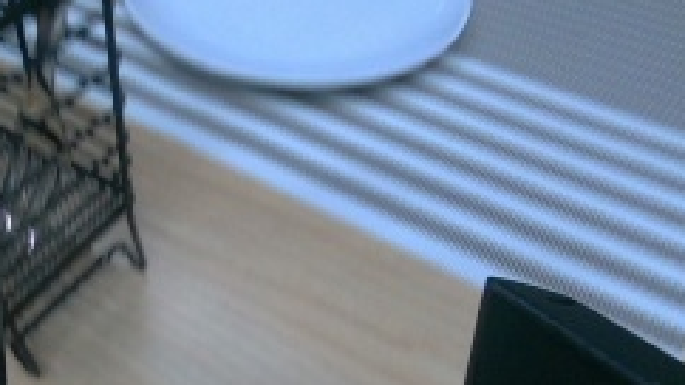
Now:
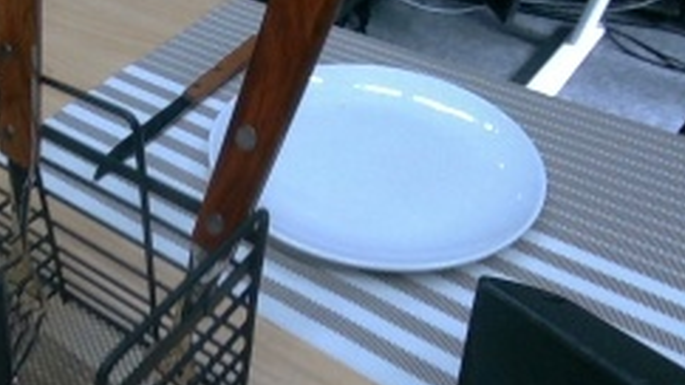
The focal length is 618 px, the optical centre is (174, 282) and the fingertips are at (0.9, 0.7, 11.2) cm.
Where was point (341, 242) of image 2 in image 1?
[252, 62]
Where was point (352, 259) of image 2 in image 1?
[260, 73]
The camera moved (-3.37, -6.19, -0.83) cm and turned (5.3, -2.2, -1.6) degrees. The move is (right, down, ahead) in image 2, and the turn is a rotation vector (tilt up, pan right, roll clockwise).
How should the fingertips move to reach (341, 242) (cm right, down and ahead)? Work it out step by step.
In image 1: (252, 62)
Lens distortion: small
Corrected for the turn = (252, 62) rotated by (-5.3, 2.2, 1.6) degrees = (279, 126)
Shift in y = 126 − 242 = -116 px
Pixels from centre = 126 − 282 = -156 px
Depth = (focal length × move down − pixels from centre × move ahead) / shift = (618 × (-6.19) − (-156) × (-0.83)) / (-116) = (-3825.42 − 129.48) / (-116) = -3954.9 / (-116) = 34.1 cm
Right of the camera = (x − centre x) × depth / focal length = (341 − 174) × 34.1 / 618 = 9.2 cm
Down from the camera = (y − centre y) × depth / focal length = (242 − 282) × 34.1 / 618 = -2.2 cm
Offset = (right, down, depth) − fingertips = (9.2, -2.2, 34.1) − (0.9, 0.7, 11.2) = (8.3, -2.9, 22.9) cm
Would the fingertips close on that exact spot? no
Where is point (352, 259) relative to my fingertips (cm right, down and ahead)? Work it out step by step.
In image 1: (260, 73)
Lens distortion: small
Corrected for the turn = (260, 73) rotated by (-5.3, 2.2, 1.6) degrees = (287, 137)
Shift in y = 137 − 259 = -122 px
Pixels from centre = 137 − 282 = -145 px
Depth = (focal length × move down − pixels from centre × move ahead) / shift = (618 × (-6.19) − (-145) × (-0.83)) / (-122) = (-3825.42 − 120.35) / (-122) = -3945.77 / (-122) = 32.3 cm
Right of the camera = (x − centre x) × depth / focal length = (352 − 174) × 32.3 / 618 = 9.3 cm
Down from the camera = (y − centre y) × depth / focal length = (259 − 282) × 32.3 / 618 = -1.2 cm
Offset = (right, down, depth) − fingertips = (9.3, -1.2, 32.3) − (0.9, 0.7, 11.2) = (8.4, -1.9, 21.1) cm
Would the fingertips close on that exact spot? no
